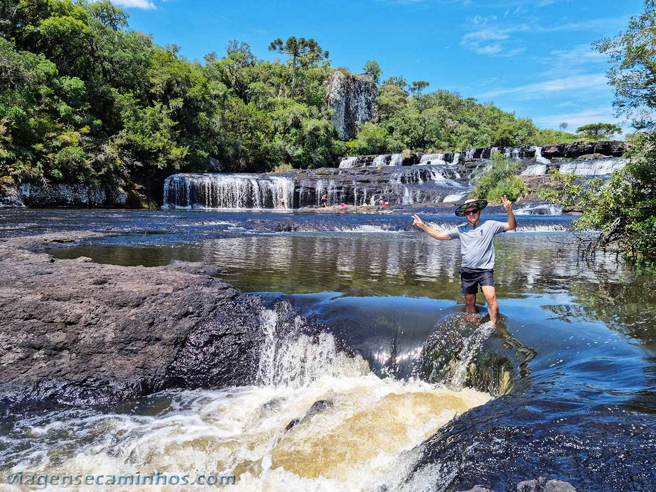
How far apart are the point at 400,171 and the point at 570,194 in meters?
27.0

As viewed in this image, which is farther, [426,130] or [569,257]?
[426,130]

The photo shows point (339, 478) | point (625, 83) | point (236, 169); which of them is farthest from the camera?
point (236, 169)

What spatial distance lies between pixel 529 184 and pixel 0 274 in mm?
32807

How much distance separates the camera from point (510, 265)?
34.7 feet

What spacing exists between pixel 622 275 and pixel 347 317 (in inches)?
277

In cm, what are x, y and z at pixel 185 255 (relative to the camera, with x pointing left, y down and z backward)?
(386, 27, -1094)

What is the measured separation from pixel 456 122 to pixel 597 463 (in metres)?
72.0

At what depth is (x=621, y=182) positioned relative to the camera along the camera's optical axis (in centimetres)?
964

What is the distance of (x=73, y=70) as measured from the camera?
32.7 metres

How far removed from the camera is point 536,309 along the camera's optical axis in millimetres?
6137

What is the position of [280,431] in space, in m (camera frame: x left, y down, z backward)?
(0.46, 1.79, -3.89)

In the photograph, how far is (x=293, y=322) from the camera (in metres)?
5.62

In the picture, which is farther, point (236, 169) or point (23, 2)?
point (236, 169)

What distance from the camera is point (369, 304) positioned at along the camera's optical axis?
20.4ft

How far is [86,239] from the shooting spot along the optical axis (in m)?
13.1

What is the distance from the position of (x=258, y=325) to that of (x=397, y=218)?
19.0 meters

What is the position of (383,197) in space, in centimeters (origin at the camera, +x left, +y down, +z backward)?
(-457, -398, -3322)

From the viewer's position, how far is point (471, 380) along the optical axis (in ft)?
15.3

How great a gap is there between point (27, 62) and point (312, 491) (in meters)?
32.5

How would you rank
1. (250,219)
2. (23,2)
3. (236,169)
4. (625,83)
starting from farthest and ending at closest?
1. (236,169)
2. (23,2)
3. (250,219)
4. (625,83)

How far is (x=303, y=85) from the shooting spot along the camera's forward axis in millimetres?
62406

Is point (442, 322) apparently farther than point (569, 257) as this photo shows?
No
